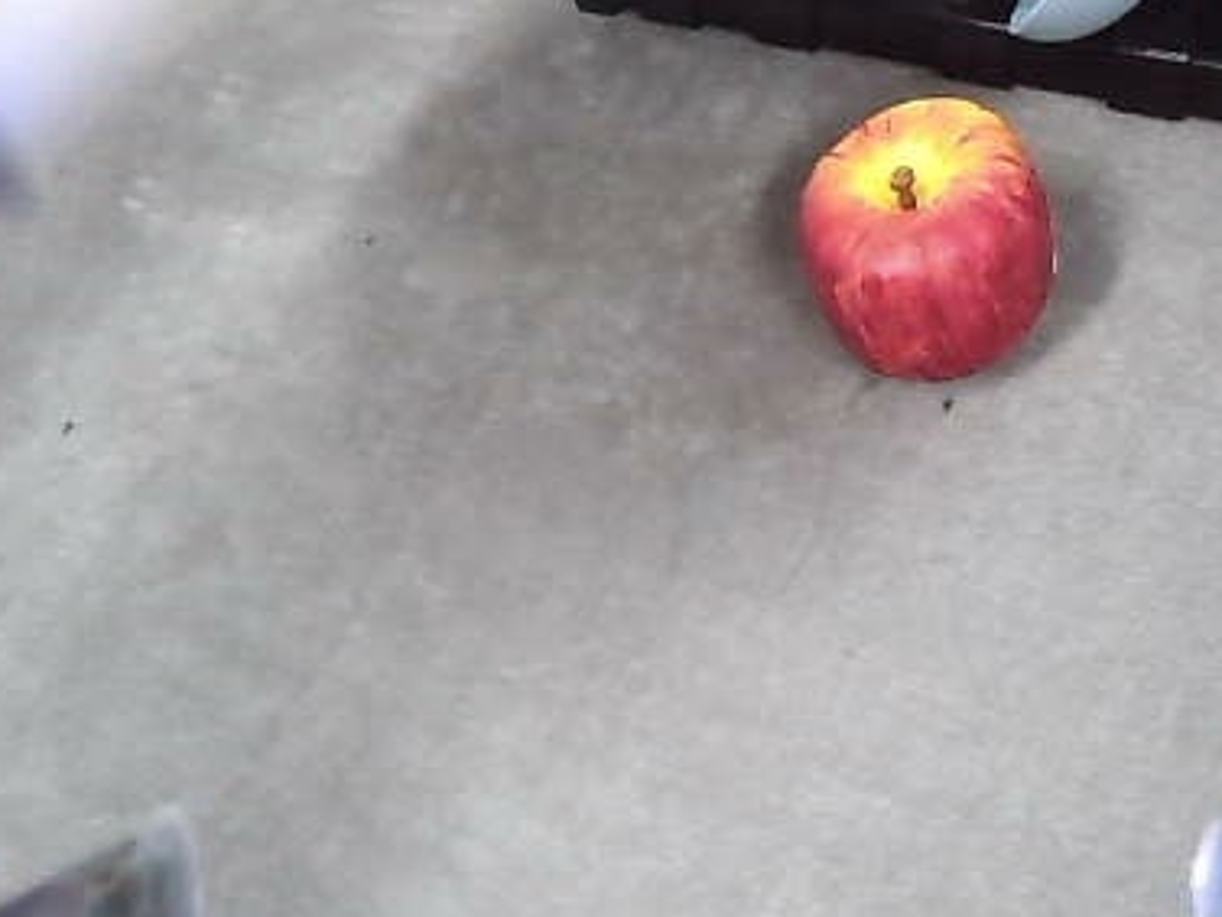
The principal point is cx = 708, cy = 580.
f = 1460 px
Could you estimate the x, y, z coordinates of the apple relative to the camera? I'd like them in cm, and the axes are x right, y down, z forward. [5.6, -9.6, 38.3]
